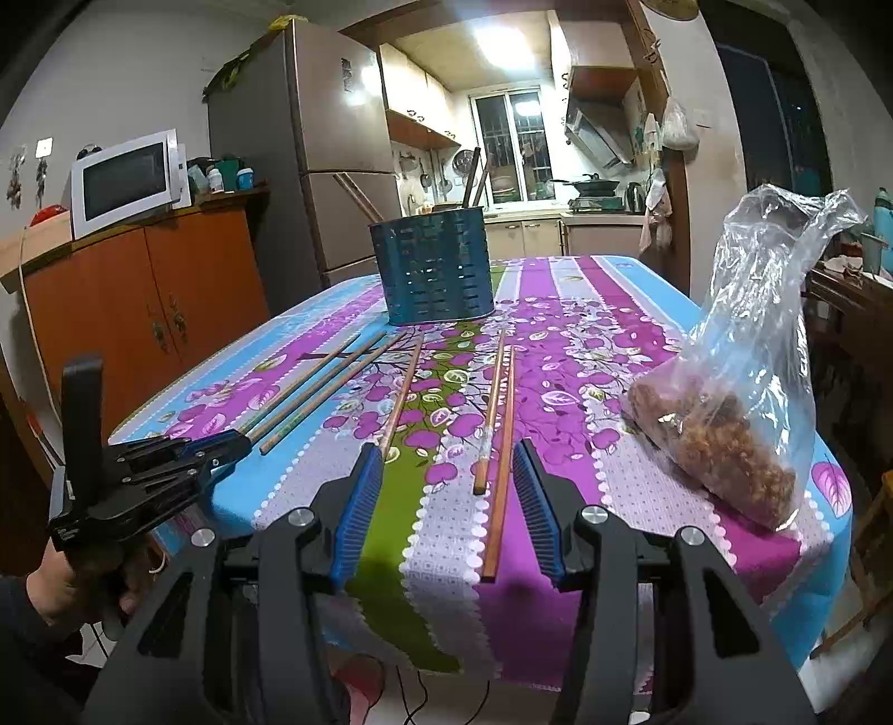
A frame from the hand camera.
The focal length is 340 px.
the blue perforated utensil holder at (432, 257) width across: 5.5 in
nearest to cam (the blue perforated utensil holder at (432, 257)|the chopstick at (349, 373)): The chopstick
